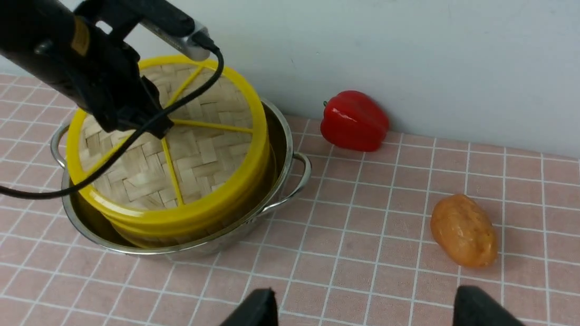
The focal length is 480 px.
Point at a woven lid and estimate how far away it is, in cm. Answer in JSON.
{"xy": [180, 157], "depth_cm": 55.9}
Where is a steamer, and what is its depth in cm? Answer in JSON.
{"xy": [174, 228], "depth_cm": 52.9}
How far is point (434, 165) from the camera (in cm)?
66.1
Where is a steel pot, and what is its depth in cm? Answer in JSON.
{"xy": [279, 137], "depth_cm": 62.2}
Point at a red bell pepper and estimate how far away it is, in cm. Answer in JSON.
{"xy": [354, 121], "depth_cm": 63.9}
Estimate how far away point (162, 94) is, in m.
0.578
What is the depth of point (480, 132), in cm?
67.7
